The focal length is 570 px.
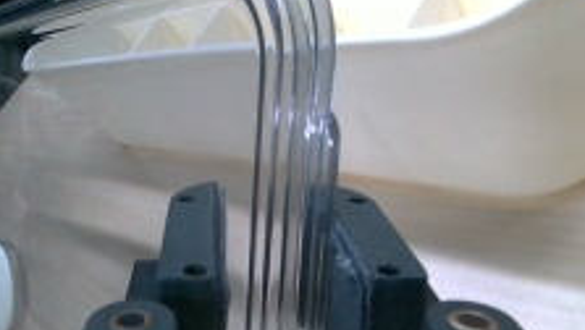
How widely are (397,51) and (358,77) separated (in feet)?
0.066

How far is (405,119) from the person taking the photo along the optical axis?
0.173 metres

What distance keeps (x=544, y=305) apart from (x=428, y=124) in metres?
0.059

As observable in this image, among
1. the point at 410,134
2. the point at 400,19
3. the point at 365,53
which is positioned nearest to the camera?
the point at 365,53

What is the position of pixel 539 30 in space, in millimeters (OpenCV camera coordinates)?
(54, -30, 136)

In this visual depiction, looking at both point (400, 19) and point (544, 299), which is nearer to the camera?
point (544, 299)

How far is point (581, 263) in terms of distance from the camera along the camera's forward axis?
0.550 ft

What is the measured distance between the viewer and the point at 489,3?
20.7 centimetres

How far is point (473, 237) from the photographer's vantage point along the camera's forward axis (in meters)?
0.189

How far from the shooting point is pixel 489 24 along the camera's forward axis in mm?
131

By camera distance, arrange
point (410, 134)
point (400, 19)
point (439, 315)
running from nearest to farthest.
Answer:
point (439, 315)
point (410, 134)
point (400, 19)

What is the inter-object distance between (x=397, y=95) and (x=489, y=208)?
56mm

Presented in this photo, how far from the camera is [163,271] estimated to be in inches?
2.99

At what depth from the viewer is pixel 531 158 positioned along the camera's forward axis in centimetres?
16.9

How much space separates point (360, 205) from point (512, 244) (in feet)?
0.331

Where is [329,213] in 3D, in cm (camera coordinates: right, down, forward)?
(0.6, 0.8, 9.3)

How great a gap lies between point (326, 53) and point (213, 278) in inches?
1.62

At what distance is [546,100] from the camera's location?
153 millimetres

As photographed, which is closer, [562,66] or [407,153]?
[562,66]

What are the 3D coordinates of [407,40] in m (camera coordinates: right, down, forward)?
(0.027, -0.029, 0.141)

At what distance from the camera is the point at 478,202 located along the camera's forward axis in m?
0.196

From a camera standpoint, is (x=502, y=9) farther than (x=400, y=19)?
No
